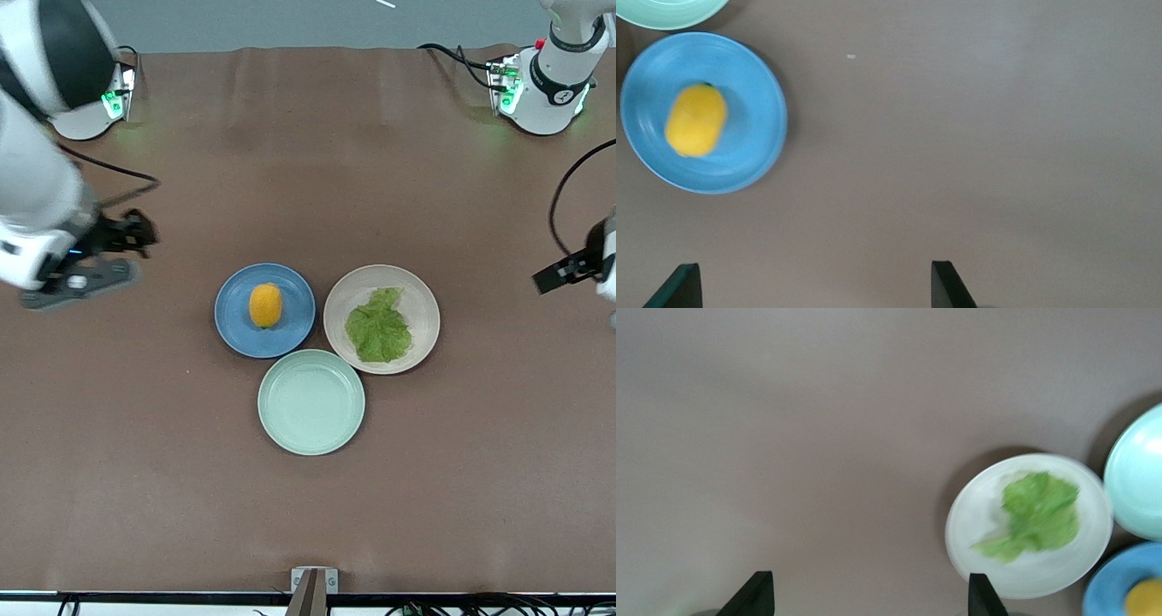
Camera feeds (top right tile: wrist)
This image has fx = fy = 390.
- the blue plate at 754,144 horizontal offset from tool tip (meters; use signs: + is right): -0.10
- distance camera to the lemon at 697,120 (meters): 0.42
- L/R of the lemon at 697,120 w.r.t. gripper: left
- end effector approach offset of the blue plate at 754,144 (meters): 0.33
